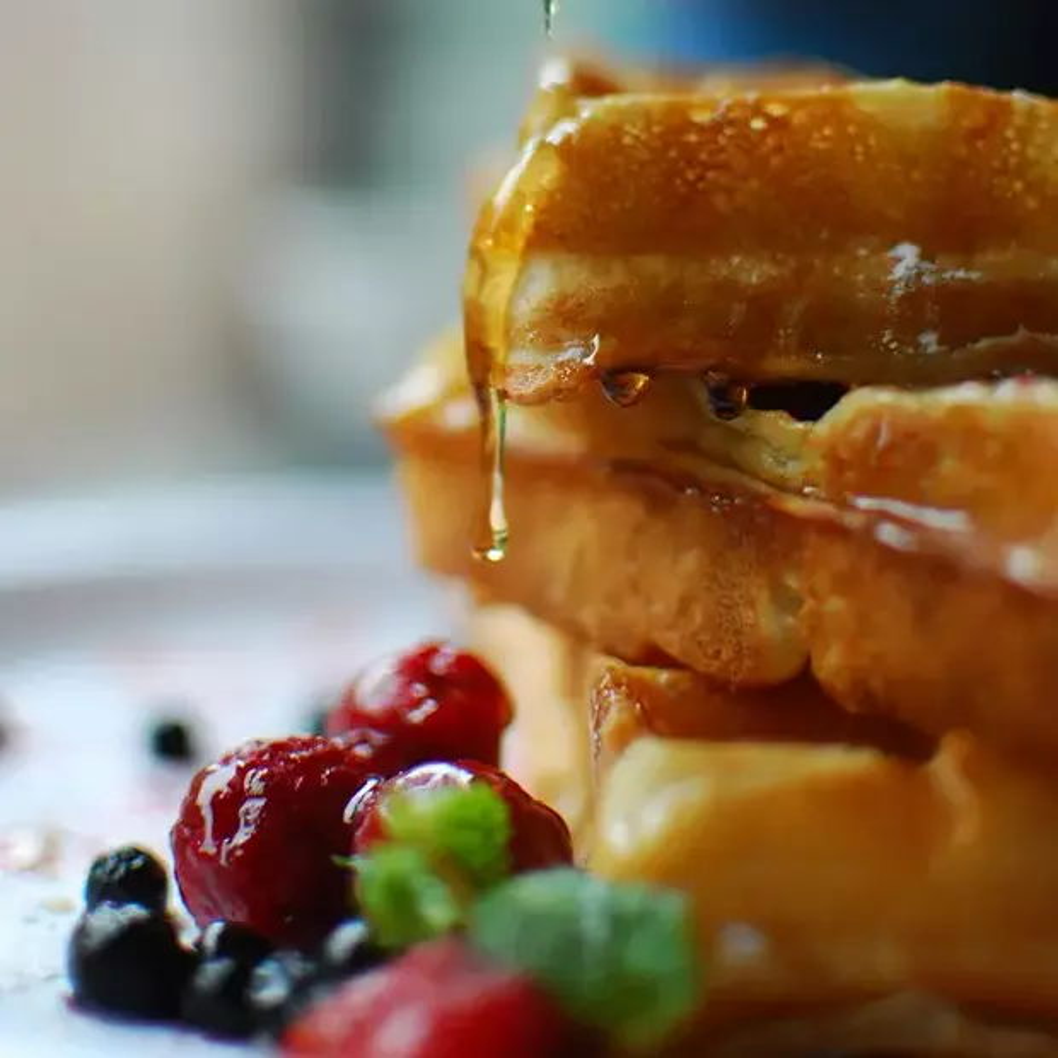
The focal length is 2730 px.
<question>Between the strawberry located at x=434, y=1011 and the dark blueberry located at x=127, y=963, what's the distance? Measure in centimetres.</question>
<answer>around 5.8 cm</answer>
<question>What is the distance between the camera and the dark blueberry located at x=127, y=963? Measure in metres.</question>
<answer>around 0.295 m</answer>
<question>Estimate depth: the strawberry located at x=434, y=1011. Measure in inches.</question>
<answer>around 9.8 in</answer>
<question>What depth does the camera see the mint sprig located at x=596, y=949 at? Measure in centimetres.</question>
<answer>around 25.3 cm</answer>
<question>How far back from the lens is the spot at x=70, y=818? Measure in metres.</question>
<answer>around 0.383 m</answer>
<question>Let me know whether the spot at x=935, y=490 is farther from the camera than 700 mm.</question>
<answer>no</answer>
